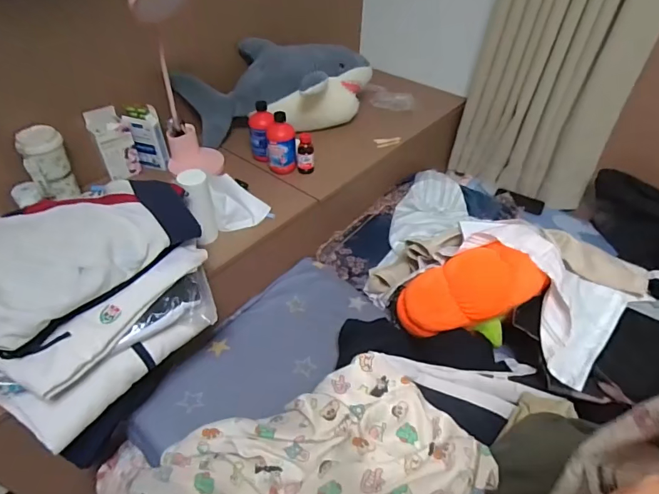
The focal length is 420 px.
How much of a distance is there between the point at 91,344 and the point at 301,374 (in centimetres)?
42.1

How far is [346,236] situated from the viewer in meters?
1.176

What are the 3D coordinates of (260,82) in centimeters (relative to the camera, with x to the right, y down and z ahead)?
(-19.7, -46.8, 117.1)

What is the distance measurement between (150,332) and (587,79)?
1258 millimetres

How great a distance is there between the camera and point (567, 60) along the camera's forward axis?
1.147m

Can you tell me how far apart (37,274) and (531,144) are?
1.338 m

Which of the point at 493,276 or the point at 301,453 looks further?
the point at 493,276

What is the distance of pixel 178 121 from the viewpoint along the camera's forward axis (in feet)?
3.534

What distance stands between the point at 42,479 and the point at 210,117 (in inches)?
36.77

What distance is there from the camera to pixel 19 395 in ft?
1.985

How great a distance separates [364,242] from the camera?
1.152 metres

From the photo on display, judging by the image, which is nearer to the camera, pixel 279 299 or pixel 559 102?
pixel 279 299

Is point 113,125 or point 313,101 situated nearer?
point 113,125

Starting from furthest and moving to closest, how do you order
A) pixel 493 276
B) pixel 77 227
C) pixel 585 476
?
pixel 493 276 → pixel 77 227 → pixel 585 476

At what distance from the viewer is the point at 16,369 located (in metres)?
0.573

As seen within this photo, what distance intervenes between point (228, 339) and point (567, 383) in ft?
2.207

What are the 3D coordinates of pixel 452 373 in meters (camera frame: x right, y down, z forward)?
(0.233, 0.240, 0.809)

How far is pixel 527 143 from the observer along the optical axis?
1330mm

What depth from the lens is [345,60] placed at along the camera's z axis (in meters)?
1.220

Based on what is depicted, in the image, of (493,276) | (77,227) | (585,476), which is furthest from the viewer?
(493,276)

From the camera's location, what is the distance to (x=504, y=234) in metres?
0.828

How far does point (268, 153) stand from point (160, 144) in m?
0.285

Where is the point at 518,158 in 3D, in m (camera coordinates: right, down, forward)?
(0.615, -0.290, 1.372)
